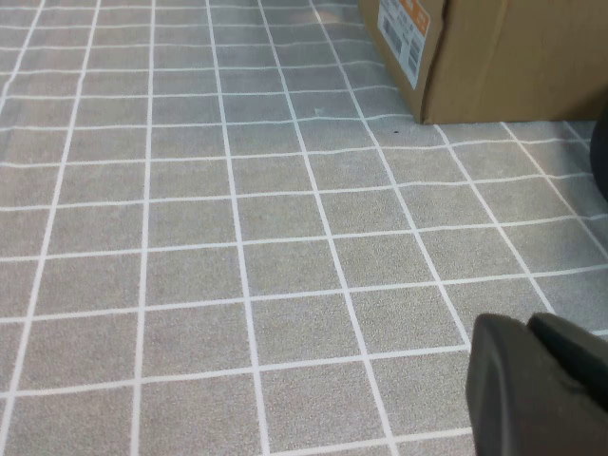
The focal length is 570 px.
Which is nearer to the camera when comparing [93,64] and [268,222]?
[268,222]

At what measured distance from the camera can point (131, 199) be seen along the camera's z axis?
327mm

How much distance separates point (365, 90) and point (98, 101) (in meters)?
0.191

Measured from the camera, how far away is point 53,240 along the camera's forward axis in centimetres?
29.9

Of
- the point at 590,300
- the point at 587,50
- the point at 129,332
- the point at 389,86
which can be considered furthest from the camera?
the point at 389,86

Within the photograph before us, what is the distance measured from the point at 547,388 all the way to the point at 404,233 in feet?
0.781

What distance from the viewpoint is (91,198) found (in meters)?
0.326

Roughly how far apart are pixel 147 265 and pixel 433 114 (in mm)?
222

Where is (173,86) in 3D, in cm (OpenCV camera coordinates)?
(-9.3, -11.2, 42.1)

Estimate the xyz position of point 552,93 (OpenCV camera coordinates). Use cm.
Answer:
(17.2, -10.1, 39.8)

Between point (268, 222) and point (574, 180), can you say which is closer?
point (268, 222)

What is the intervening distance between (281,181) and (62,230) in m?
0.124

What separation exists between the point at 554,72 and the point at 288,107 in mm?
179

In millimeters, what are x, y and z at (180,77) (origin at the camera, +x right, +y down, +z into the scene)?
(-89, -122, 431)

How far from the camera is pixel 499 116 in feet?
1.330

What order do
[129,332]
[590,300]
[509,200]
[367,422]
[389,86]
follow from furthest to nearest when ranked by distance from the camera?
[389,86]
[509,200]
[590,300]
[129,332]
[367,422]

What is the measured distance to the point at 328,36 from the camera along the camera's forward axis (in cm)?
49.9

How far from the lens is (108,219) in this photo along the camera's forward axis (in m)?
0.313

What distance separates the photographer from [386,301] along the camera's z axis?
28.0 centimetres

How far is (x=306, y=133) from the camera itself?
1.266ft

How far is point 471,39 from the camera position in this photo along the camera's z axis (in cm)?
36.1
